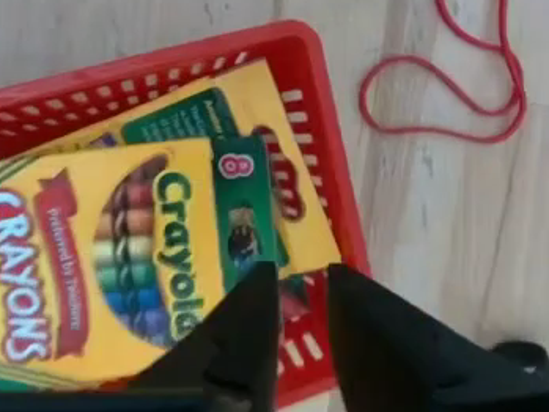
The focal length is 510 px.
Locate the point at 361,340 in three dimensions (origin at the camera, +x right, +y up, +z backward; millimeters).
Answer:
(14, -22, -83)

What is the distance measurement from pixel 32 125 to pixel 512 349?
0.742 ft

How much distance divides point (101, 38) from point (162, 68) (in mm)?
59

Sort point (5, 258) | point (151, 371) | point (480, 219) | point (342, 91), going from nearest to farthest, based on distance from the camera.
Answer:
point (151, 371), point (5, 258), point (342, 91), point (480, 219)

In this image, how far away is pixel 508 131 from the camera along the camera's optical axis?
22.7 centimetres

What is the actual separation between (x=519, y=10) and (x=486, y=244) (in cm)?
10.4

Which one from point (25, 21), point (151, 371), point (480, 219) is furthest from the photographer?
point (480, 219)

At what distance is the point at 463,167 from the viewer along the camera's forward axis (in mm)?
227

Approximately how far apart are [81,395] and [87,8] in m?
0.173

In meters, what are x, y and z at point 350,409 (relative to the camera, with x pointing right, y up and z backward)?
(0.013, -0.036, -0.092)

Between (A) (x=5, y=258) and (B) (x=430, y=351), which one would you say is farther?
(A) (x=5, y=258)

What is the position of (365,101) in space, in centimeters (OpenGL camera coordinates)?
(3.7, 4.3, -20.9)

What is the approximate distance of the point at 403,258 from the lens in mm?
228

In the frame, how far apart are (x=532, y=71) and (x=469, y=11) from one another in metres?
0.041

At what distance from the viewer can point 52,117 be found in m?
0.148

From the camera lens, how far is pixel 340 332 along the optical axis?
0.094 m

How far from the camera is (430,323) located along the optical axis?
0.077 meters

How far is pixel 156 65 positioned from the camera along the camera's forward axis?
0.438 ft

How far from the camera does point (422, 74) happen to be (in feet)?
0.702

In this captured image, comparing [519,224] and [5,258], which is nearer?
[5,258]

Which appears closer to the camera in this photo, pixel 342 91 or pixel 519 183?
pixel 342 91

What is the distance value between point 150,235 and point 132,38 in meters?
0.079

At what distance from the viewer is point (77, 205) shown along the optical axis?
142 mm
